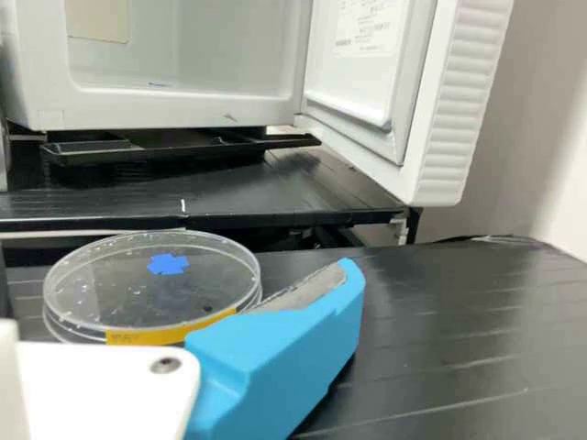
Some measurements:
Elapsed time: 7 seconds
What's the length of the vector from the surface at <538, 274> to the yellow strip seen at <171, 332>?
The distance is about 21.2 centimeters.

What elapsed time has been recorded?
7 seconds

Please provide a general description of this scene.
A clear, round, shallow dish bearing a blue mark and a yellow label rests on a dark surface. A blue and white gripper extends from the bottom of the view beside it. Behind them, a white appliance stands with its door open against a pale wall.

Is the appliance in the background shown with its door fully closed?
No, the door of the appliance is open.

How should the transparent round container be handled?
Gently, by its sides, while keeping it level.

